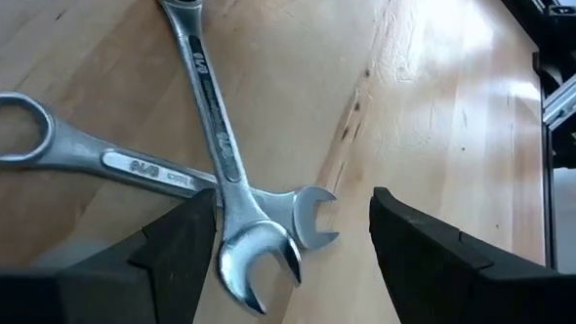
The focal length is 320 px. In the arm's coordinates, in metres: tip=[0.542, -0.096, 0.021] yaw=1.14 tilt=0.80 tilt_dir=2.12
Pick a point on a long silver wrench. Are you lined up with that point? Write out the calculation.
Long silver wrench: at (256, 236)
Spot straight below the gripper: (260, 213)
Error right in the image ≈ -0.001 m
Error up in the image ≈ -0.009 m
Image right, in the arm's axes = (cos(yaw), sin(yaw)) = (cos(1.14), sin(1.14)) = (0.418, 0.909)
Image up, in the arm's axes = (-sin(yaw), cos(yaw)) = (-0.909, 0.418)
Move = error right · image right + error up · image up = -0.001 · (0.418, 0.909) + (-0.009) · (-0.909, 0.418) = (0.008, -0.005) m
Goal = tip + move = (0.542, -0.096) + (0.008, -0.005) = (0.550, -0.101) m
Distance to move = √(0.008² + (-0.005)²) = 0.009 m
Lined up (within 0.02 m)? 0.009 < 0.02, so yes
